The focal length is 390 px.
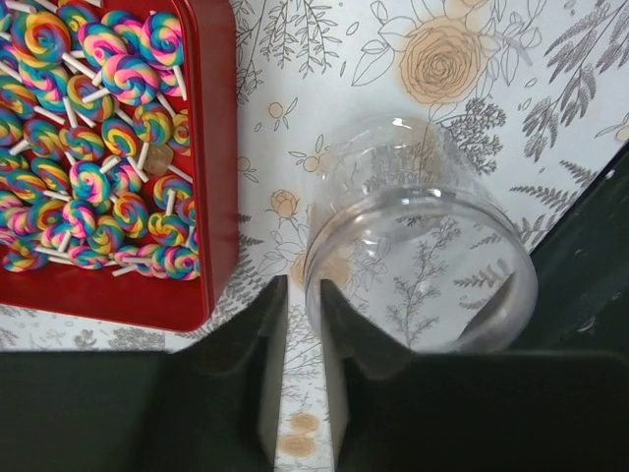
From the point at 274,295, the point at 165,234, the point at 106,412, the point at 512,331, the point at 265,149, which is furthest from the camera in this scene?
the point at 165,234

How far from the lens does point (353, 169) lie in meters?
0.219

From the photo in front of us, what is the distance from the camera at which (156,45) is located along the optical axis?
190 mm

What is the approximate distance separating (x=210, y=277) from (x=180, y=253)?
0.173 feet

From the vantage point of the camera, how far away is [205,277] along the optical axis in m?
0.209

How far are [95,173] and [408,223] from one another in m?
0.193

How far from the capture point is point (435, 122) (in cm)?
20.7

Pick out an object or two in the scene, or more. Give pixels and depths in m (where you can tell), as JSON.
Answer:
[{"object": "clear glass cup", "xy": [423, 246]}, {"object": "red tin", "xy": [103, 147], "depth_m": 0.232}]

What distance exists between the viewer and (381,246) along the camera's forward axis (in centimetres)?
24.9

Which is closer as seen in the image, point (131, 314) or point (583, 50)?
point (583, 50)

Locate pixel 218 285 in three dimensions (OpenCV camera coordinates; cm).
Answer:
(-5.2, 2.7, 22.9)

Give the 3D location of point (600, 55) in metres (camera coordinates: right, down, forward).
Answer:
(0.140, -0.088, 0.182)

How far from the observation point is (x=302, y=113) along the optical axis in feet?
0.700

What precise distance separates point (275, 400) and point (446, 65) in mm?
178

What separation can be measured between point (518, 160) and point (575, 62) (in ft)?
0.170

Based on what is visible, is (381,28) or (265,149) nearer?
(381,28)

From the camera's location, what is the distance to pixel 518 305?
0.455 ft

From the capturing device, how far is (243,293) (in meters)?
0.287
